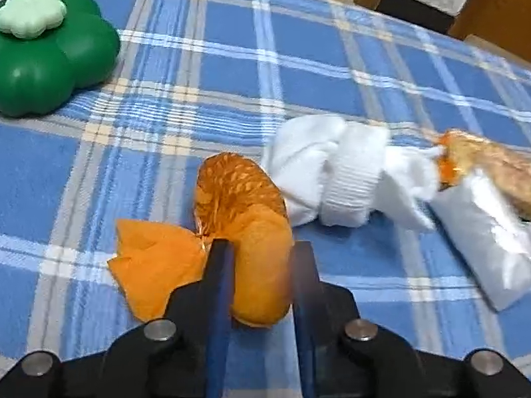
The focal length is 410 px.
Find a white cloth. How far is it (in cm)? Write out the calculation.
Pixel: (336, 168)
Edges: (348, 226), (352, 122)
Apparent size = √((352 − 348)² + (226 − 122)²) = 104 px
Actual size ≈ 4.4 cm
Distance from the camera = focal length × actual size ÷ apparent size = 410 × 4.4 ÷ 104 = 17.3 cm
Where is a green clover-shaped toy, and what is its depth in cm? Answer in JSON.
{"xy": [22, 75], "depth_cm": 16.4}
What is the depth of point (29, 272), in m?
0.131
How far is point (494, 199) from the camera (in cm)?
17.6
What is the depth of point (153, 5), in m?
0.268
